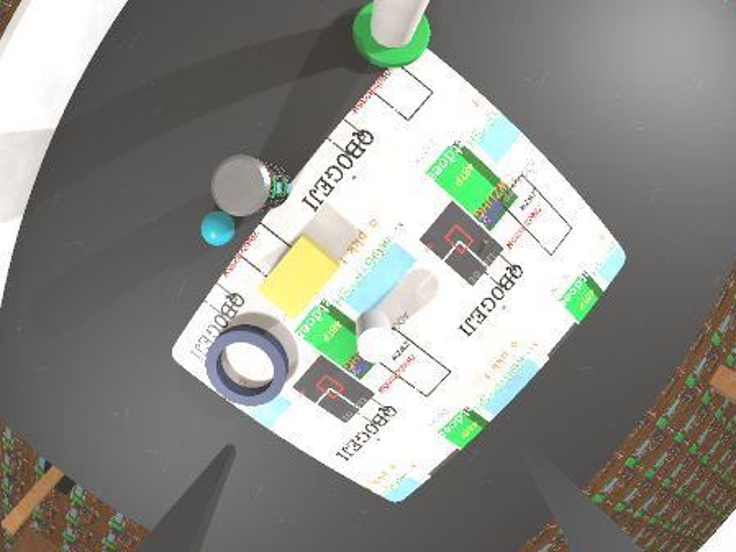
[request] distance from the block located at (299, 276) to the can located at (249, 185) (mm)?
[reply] 141 mm
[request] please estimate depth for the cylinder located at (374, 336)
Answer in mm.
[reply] 421 mm
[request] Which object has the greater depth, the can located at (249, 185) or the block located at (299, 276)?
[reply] the block
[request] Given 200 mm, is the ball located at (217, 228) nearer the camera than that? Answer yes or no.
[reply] no
